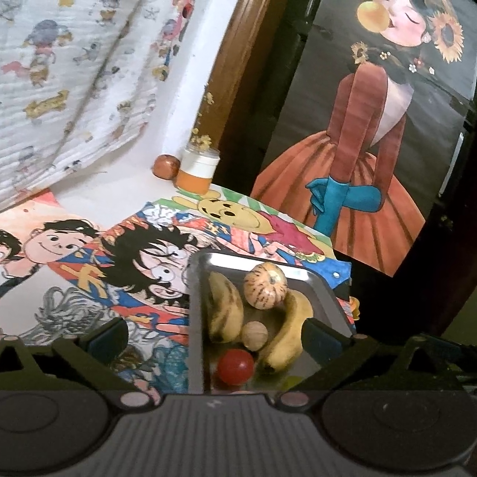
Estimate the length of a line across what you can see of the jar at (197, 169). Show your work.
Physical span ≈ 7.7 cm
Endpoints: (180, 164), (213, 174)
Span in pixels = sqrt((213 - 180)^2 + (174 - 164)^2) = 34 px
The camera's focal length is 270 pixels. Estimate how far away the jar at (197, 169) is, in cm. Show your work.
Distance = focal length * physical span / span in pixels = 270 * 7.7 / 34 = 61.1 cm
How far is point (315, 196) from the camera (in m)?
0.82
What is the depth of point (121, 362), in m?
0.20
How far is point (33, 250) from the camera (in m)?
0.27
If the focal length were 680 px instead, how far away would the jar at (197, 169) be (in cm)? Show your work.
Distance = focal length * physical span / span in pixels = 680 * 7.7 / 34 = 154.0 cm
